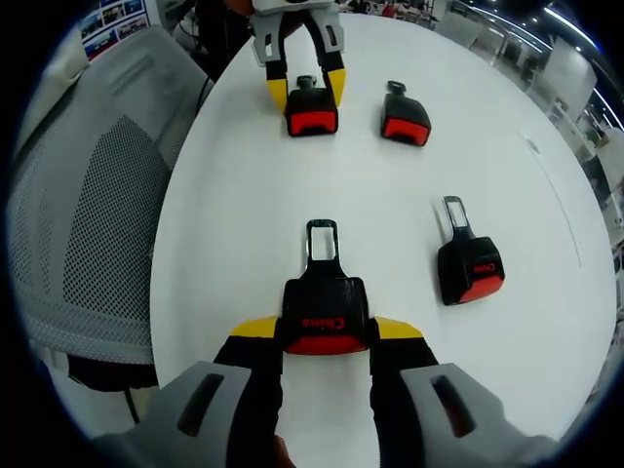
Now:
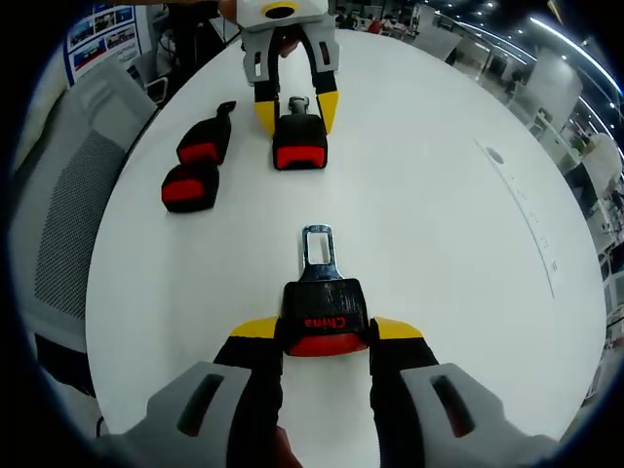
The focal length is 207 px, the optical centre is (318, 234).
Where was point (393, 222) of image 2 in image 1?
[486, 200]
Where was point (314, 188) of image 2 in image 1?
[431, 167]
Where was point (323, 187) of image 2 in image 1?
[437, 167]
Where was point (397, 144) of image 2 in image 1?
[470, 136]
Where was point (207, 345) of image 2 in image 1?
[378, 309]
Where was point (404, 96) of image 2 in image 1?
[459, 90]
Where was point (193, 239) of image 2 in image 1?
[338, 205]
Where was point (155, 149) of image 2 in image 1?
[235, 116]
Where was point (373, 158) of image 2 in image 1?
[460, 146]
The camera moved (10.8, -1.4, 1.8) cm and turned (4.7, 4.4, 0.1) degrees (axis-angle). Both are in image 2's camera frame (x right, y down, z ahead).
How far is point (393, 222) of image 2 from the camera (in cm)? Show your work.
Same point in image 1: (486, 200)
Lens distortion: too large to triangulate
Depth ≈ 17.1 cm
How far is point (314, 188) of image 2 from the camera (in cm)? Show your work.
Same point in image 1: (431, 167)
Lens distortion: too large to triangulate
Depth ≈ 18.3 cm
